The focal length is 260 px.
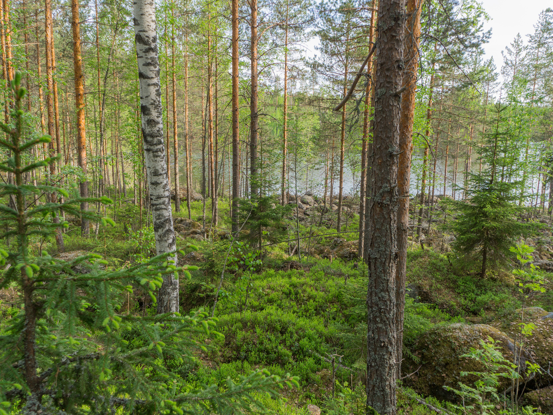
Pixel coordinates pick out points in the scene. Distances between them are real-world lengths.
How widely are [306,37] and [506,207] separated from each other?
13.1 m

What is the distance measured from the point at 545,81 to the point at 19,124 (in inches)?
1298

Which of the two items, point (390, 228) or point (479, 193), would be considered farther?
point (479, 193)

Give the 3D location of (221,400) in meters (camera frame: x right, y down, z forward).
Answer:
(-0.32, 1.12, 1.51)

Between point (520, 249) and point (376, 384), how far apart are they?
8.27 feet

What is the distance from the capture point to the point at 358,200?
90.3ft

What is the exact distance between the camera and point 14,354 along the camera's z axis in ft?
4.18

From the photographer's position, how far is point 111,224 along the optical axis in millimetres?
1437

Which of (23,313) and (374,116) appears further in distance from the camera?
(374,116)

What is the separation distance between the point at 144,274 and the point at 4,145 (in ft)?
2.93

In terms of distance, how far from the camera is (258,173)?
9188 mm

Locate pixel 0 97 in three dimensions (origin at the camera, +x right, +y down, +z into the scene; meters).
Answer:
(-7.58, -3.02, 7.32)

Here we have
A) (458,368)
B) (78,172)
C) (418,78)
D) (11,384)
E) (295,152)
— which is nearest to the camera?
(11,384)

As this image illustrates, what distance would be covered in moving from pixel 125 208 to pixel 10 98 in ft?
17.7

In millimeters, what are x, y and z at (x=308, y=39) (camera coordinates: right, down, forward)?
(1828, -9499, 14544)

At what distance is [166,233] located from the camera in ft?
14.0

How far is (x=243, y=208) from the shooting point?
8.78 m

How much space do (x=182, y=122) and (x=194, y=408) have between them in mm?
23378

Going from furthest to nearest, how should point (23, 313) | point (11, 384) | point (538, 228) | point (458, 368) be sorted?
point (538, 228) → point (458, 368) → point (23, 313) → point (11, 384)

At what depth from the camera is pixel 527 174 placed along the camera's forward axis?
48.6ft

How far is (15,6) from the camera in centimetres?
1059

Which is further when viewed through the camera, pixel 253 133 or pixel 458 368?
pixel 253 133

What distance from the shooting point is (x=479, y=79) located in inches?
488
